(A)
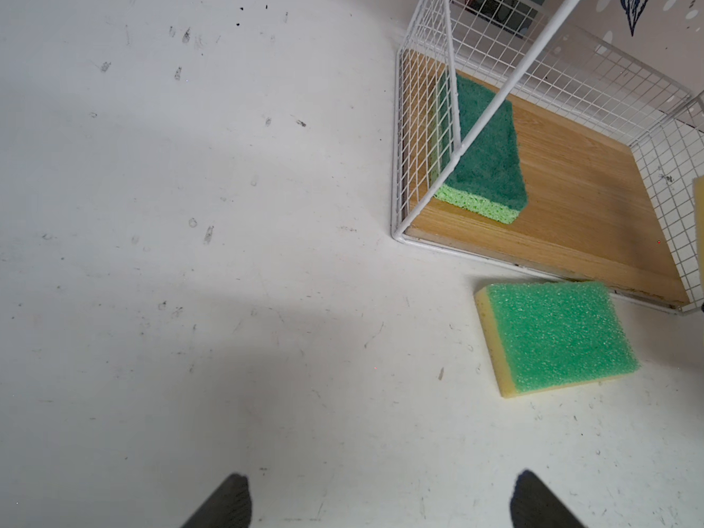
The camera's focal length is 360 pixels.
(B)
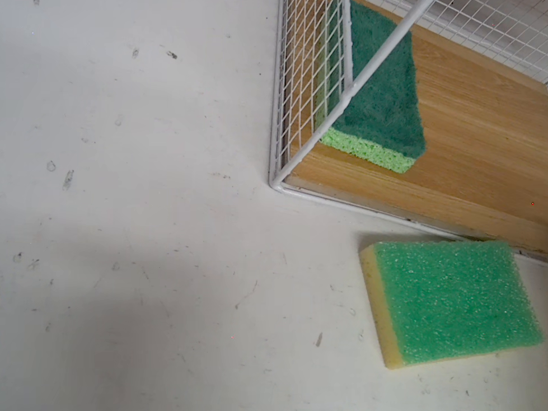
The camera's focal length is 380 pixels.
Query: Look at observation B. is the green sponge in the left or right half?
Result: right
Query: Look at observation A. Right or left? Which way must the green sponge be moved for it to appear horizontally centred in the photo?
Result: left
